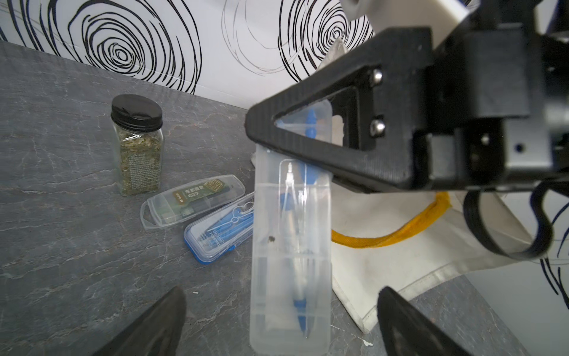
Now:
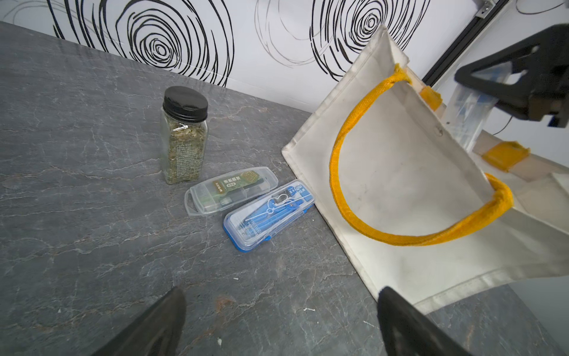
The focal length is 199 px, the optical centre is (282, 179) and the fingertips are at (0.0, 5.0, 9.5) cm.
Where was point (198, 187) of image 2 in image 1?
[156, 198]
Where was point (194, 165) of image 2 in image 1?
[151, 176]
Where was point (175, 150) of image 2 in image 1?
[128, 161]
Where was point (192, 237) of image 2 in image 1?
[147, 252]
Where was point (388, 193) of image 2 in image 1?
[351, 197]
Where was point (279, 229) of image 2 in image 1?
[244, 238]
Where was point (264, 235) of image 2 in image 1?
[228, 244]
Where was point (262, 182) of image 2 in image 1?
[227, 190]
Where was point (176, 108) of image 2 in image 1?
[125, 117]
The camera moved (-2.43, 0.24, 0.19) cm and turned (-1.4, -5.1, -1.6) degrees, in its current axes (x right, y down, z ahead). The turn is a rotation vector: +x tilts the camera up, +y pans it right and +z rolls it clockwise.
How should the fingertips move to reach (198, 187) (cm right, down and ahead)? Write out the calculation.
Same point in image 1: (156, 198)
Lens distortion: small
Without the rotation = (156, 198) rotated by (1.4, 5.1, 1.6) degrees = (179, 189)
Parallax in x = 179 − 198 = -19 px
Pixels from centre = 179 − 282 = -103 px
Depth = (focal length × move right − pixels from centre × move ahead) / parallax = (199 × (-2.43) − (-103) × 0.19) / (-19) = (-483.57 − (-19.57)) / (-19) = -464 / (-19) = 24.4 cm
Right of the camera ≈ -10.3 cm
Down from the camera ≈ 0.8 cm
From the fingertips = (right, down, depth) − fingertips = (-10.3, 0.8, 24.4) − (0.0, 5.0, 9.5) = (-10.3, -4.2, 14.9) cm
If I closed now, would that point be between the fingertips? no
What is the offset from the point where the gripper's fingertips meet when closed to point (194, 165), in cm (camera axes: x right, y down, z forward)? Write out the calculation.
Same point in image 1: (151, 176)
Lens distortion: small
Without the rotation = (151, 176) rotated by (1.4, 5.1, 1.6) degrees = (175, 168)
Parallax in x = 175 − 194 = -19 px
Pixels from centre = 175 − 282 = -107 px
Depth = (focal length × move right − pixels from centre × move ahead) / parallax = (199 × (-2.43) − (-107) × 0.19) / (-19) = (-483.57 − (-20.33)) / (-19) = -463.24 / (-19) = 24.4 cm
Right of the camera = (x − centre x) × depth / focal length = (194 − 282) × 24.4 / 199 = -10.8 cm
Down from the camera = (y − centre y) × depth / focal length = (165 − 179) × 24.4 / 199 = -1.7 cm
From the fingertips = (right, down, depth) − fingertips = (-10.8, -1.7, 24.4) − (0.0, 5.0, 9.5) = (-10.8, -6.7, 14.9) cm
If I closed now, would that point be between the fingertips? no
